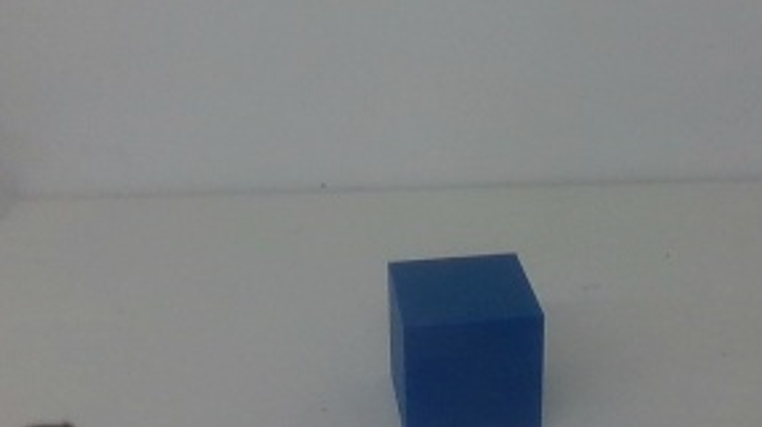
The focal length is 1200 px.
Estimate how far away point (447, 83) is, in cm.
64.1
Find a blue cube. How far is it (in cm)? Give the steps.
Pixel: (465, 348)
Endpoints: (391, 354), (542, 343)
Span in pixels = sqrt((542 - 391)^2 + (354 - 343)^2) = 151 px
Real span ≈ 5.6 cm
Depth = focal length * real span / span in pixels = 1200 * 5.6 / 151 = 44.5 cm
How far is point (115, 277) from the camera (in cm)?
58.7
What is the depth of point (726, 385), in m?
0.486
